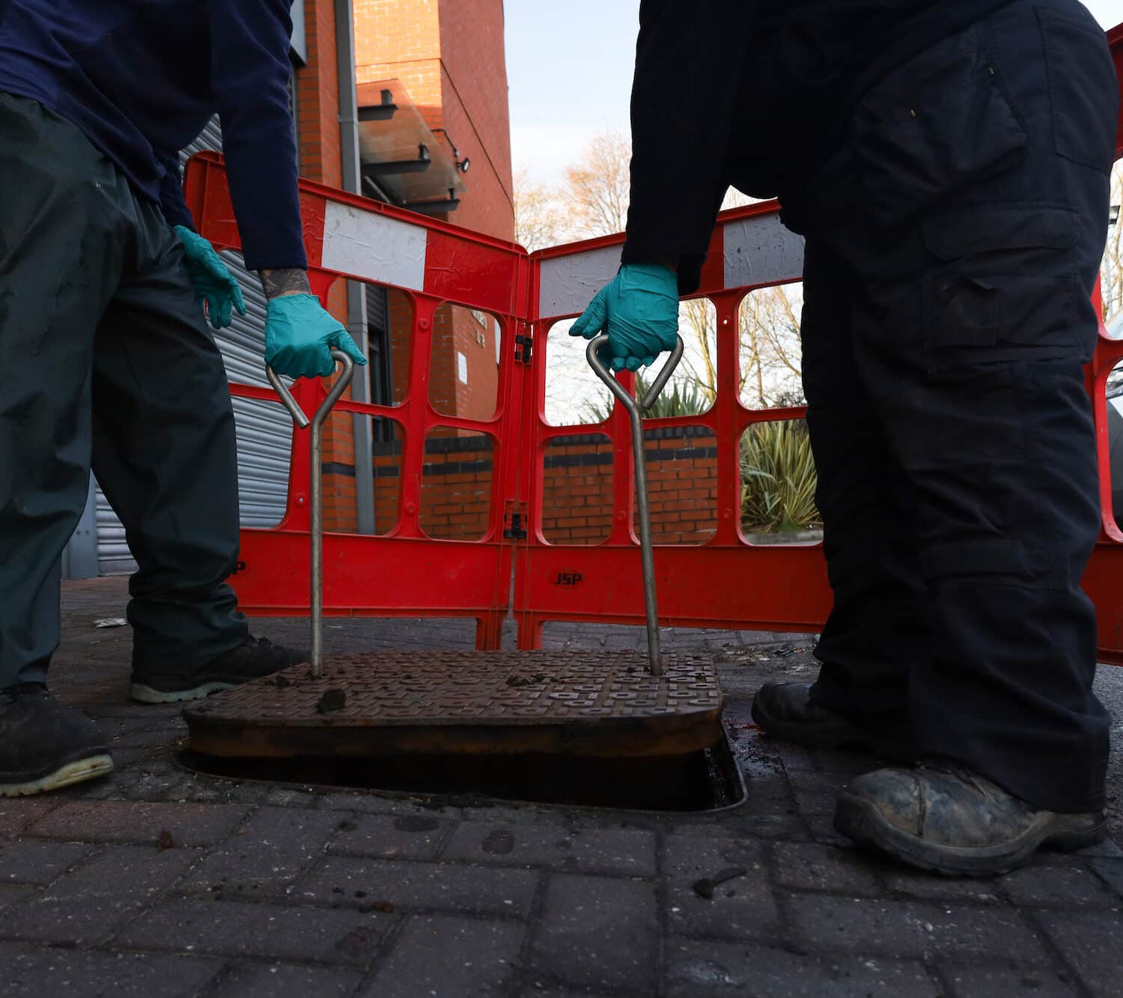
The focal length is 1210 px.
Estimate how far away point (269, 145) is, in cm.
163.1
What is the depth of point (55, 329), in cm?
147.9
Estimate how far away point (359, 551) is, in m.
2.233
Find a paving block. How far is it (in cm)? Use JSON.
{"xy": [260, 932], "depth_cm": 106.6}
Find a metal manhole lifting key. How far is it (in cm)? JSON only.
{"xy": [639, 464], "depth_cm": 157.6}
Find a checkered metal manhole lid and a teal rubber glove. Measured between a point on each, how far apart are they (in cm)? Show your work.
Checkered metal manhole lid: pixel (466, 696), depth: about 145.4 cm
Teal rubber glove: pixel (633, 316), depth: about 147.4 cm
Offset in the image plane: about 50.2 cm
Depth offset = 147.4 - 145.4 = 2.0 cm
Total distance = sqrt(offset in the image plane^2 + depth offset^2) = sqrt(50.2^2 + 2.0^2) = 50.2 cm
